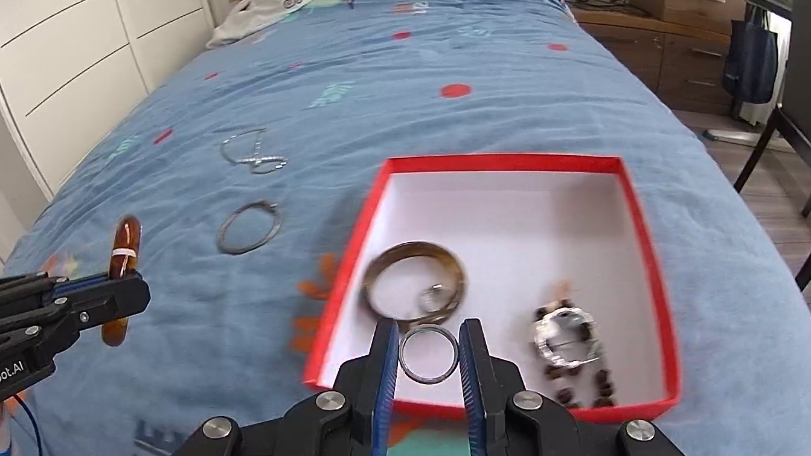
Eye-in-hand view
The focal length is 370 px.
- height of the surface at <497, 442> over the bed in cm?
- Roughly 12.5 cm
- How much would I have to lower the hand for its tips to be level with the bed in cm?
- Roughly 9.1 cm
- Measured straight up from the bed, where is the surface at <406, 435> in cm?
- Roughly 0.0 cm
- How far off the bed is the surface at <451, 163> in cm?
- Roughly 3.1 cm
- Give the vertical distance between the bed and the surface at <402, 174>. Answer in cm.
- Roughly 2.1 cm
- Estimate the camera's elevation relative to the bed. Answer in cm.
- Roughly 20.7 cm
